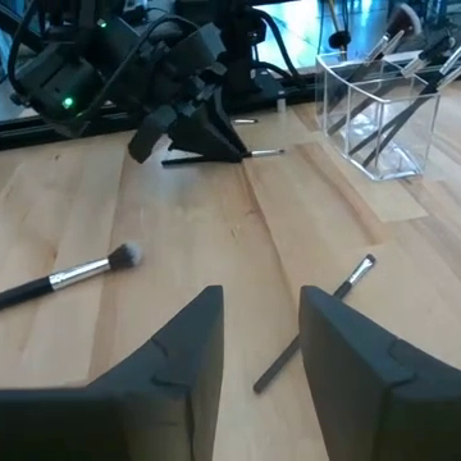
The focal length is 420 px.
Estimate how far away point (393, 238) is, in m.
0.328
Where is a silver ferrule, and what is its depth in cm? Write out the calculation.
Location: (63, 279)
Opposite edges: (50, 283), (107, 264)
Apparent size = sqrt((107 - 50)^2 + (283 - 264)^2) = 60 px
Real size: about 4.5 cm
Distance = focal length * real size / apparent size = 420 * 4.5 / 60 = 31.5 cm
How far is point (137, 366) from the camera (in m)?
0.064
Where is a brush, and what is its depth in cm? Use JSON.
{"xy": [124, 258], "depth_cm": 33.2}
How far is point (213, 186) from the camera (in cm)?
42.6
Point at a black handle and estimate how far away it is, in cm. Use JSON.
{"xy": [33, 288], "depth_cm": 31.4}
